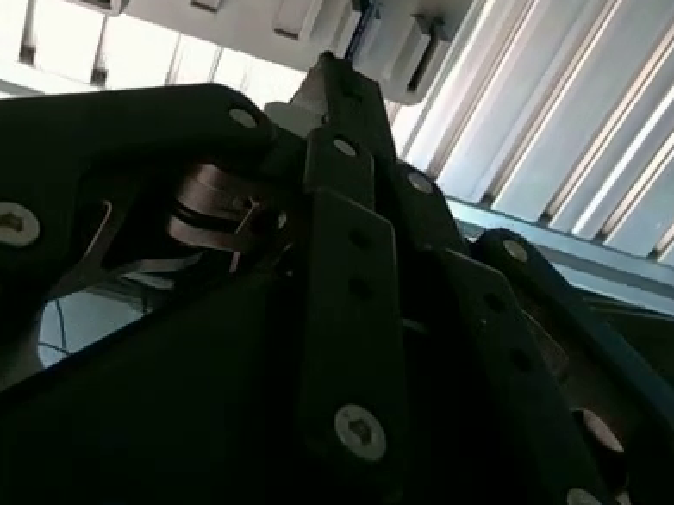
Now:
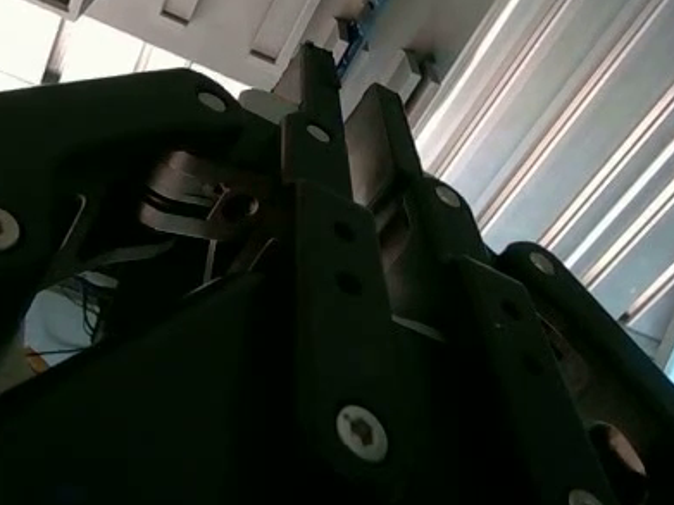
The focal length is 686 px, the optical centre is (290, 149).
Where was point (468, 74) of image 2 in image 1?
[476, 32]
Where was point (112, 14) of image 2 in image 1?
[148, 10]
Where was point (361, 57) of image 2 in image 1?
[374, 24]
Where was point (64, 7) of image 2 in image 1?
[106, 6]
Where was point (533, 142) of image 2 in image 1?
[545, 90]
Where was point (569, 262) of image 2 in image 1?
[594, 203]
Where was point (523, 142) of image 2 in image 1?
[535, 91]
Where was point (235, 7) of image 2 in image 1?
out of view
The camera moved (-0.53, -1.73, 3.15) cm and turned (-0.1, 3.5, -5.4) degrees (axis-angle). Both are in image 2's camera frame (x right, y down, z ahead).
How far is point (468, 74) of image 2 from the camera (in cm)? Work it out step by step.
Match in image 1: (476, 32)
Lens distortion: small
Corrected for the turn = (476, 32) rotated by (0.1, -3.5, 5.4) degrees = (442, 48)
Disparity in x = 442 - 468 = -26 px
Pixels from centre = 442 - 290 = 152 px
Depth = (focal length * move right - pixels from centre * move ahead) / disparity = (686 * (-0.53) - 152 * 3.15) / (-26) = (-363.58 - 478.8) / (-26) = -842.38 / (-26) = 32.4 cm
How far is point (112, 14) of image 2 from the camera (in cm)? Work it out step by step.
Match in image 1: (148, 10)
Lens distortion: small
Corrected for the turn = (148, 10) rotated by (0.1, -3.5, 5.4) degrees = (118, -8)
Disparity in y = -8 - 14 = -22 px
Pixels from centre = -8 - 149 = -157 px
Depth = (focal length * move down - pixels from centre * move ahead) / disparity = (686 * (-1.73) - (-157) * 3.15) / (-22) = (-1186.78 - (-494.55)) / (-22) = -692.23 / (-22) = 31.5 cm
